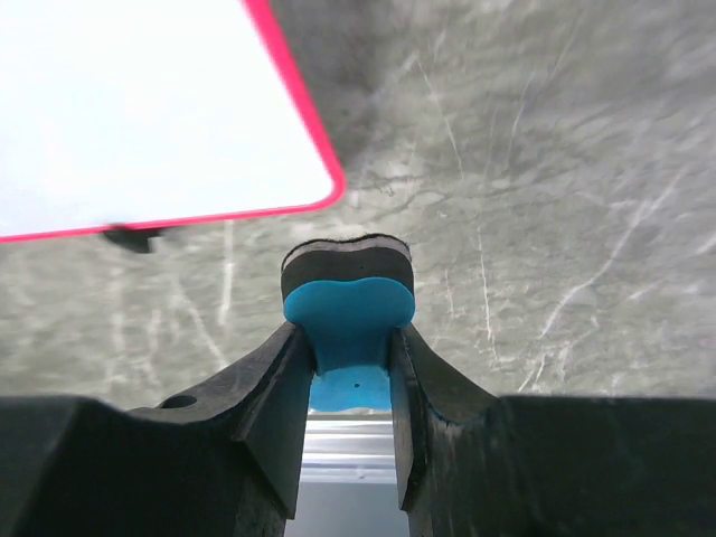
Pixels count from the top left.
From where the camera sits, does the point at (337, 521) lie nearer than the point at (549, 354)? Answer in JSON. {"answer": false}
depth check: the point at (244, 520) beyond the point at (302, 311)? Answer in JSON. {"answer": false}
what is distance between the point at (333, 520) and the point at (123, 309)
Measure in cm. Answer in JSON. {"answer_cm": 32.0}
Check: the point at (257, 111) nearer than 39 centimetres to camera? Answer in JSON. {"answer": true}
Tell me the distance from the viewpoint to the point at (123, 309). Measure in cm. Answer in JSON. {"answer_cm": 32.6}
